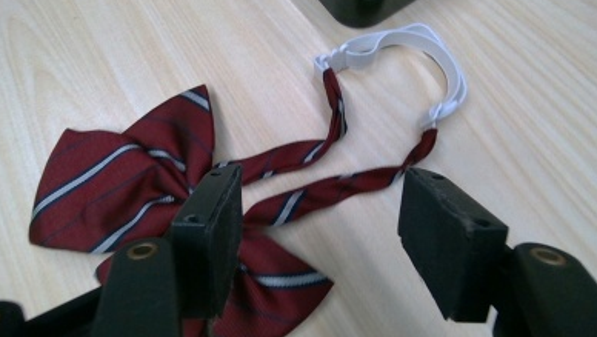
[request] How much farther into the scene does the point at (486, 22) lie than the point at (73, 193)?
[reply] 36 mm.
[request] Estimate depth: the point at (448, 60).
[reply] 181 mm.
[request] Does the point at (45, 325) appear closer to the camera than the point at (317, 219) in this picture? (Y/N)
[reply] Y.
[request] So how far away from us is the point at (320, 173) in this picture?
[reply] 170 mm.
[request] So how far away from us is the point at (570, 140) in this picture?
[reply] 171 mm.
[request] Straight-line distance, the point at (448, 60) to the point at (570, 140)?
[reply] 72 mm.
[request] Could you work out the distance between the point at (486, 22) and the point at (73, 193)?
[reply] 233 mm.
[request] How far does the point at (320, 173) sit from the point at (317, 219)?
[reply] 23 mm.
